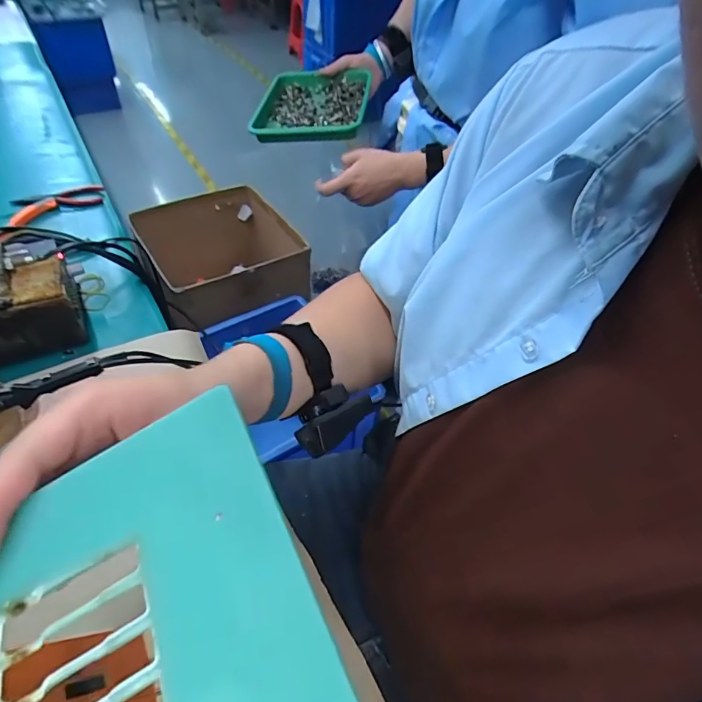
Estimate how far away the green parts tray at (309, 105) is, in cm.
71.9
